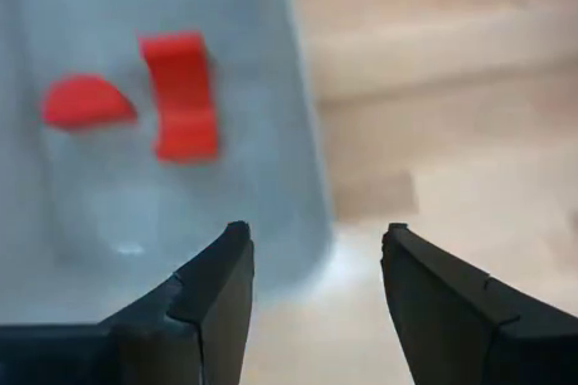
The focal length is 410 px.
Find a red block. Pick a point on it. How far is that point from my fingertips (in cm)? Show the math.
Where the fingertips would meet: pixel (319, 241), depth ≈ 11.0 cm
Red block: pixel (173, 53), depth ≈ 19.6 cm
Forward = object depth − fingertip depth = 19.6 − 11.0 = 8.6 cm
Right of the fingertips ≈ -6.2 cm
Down from the fingertips ≈ -7.5 cm
Straight-line distance = √(forward² + right² + down²) = √(8.6² + (-6.2)² + (-7.5)²) = 13.0 cm
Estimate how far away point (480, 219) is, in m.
0.245
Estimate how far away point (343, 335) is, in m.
0.236
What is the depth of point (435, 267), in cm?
7.9
